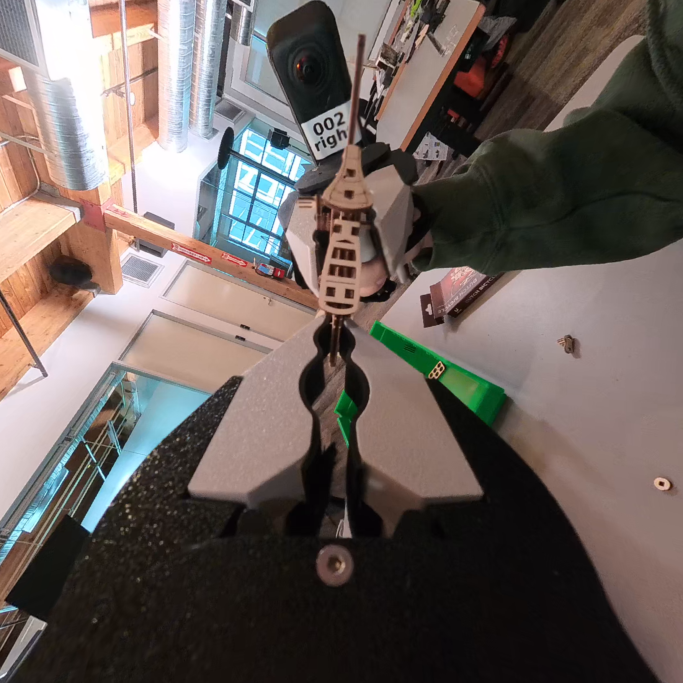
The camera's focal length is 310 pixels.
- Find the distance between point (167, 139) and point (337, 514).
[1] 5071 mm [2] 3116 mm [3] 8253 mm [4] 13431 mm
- [1]
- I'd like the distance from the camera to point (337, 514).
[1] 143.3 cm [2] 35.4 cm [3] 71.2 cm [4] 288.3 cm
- [1]
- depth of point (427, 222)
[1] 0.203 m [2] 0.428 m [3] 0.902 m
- [1]
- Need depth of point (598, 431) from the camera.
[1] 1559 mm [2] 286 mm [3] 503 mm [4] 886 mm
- [2]
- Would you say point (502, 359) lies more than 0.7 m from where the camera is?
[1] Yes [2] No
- [2]
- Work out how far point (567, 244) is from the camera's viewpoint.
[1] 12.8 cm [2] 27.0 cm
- [2]
